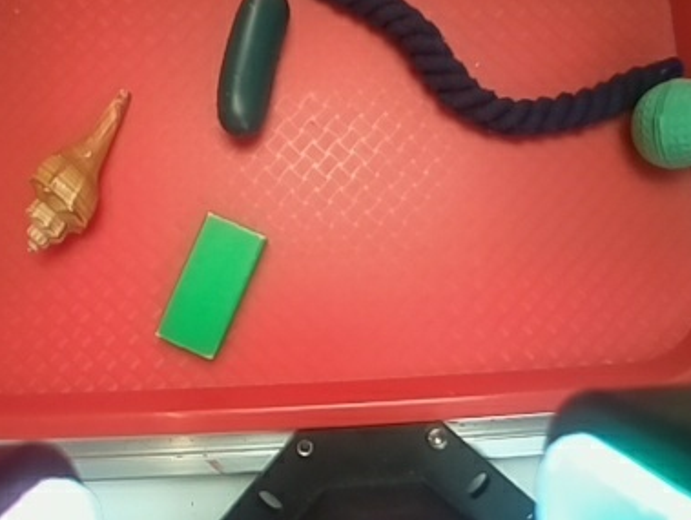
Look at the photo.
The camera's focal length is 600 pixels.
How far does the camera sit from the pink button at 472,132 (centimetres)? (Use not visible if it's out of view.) not visible
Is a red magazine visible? No
